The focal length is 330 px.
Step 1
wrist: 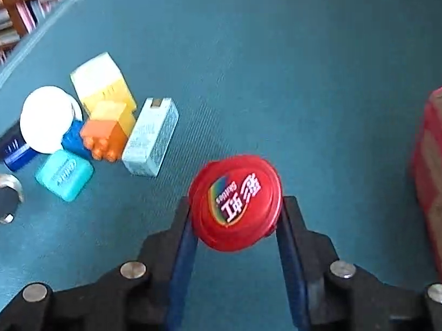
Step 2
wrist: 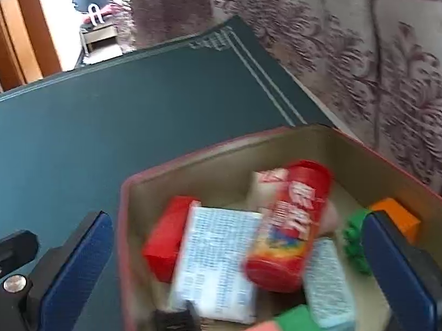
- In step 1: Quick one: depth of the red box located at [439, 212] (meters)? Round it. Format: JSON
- {"answer_m": 0.15}
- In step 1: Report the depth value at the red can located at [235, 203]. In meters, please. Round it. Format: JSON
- {"answer_m": 0.10}
